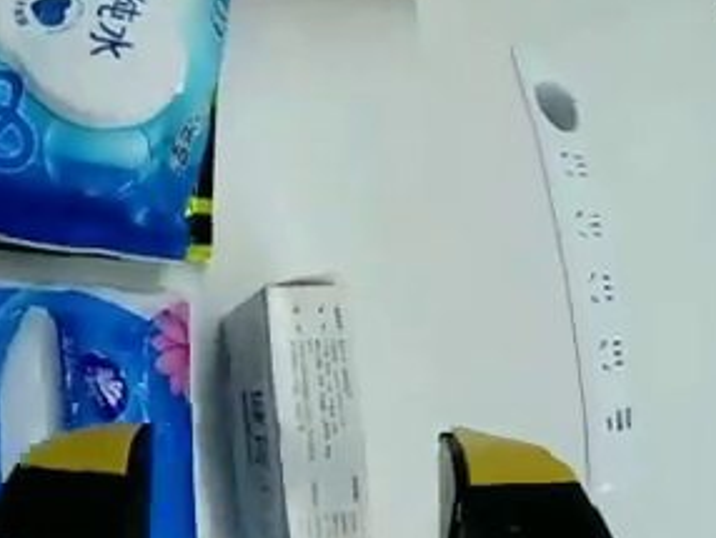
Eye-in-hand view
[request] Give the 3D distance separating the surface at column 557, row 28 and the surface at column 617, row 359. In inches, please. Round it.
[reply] Straight line: 10 inches.
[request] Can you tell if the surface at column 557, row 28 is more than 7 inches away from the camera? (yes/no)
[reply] Yes
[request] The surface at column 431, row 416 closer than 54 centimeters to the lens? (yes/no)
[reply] Yes
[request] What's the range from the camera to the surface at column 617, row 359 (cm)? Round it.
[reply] Its depth is about 31 centimeters.
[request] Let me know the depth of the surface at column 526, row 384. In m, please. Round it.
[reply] 0.27 meters, roughly.
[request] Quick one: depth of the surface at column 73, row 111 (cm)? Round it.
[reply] Estimated at 14 centimeters.
